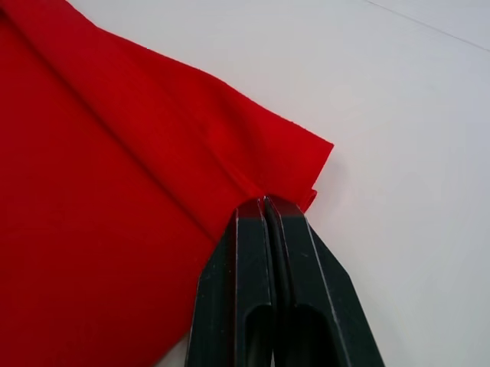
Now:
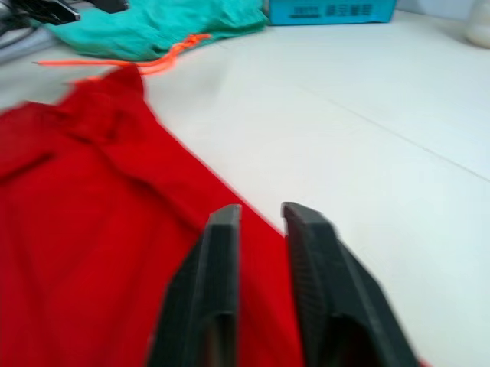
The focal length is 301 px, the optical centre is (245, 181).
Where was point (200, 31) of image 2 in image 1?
out of view
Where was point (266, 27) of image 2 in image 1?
out of view
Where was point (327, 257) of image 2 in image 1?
on the gripper
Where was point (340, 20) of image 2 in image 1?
out of view
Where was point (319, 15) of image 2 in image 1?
out of view
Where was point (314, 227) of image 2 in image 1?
on the gripper
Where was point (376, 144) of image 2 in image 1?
out of view
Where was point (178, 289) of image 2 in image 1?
on the gripper
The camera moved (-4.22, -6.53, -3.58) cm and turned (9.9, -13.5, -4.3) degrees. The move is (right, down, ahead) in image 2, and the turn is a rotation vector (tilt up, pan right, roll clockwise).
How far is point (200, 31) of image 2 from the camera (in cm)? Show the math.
Match in image 1: out of view, so can't triangulate
Depth by eye ~ 52.7 cm
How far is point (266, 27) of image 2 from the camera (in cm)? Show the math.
Match in image 1: out of view, so can't triangulate
Depth by eye ~ 58.6 cm
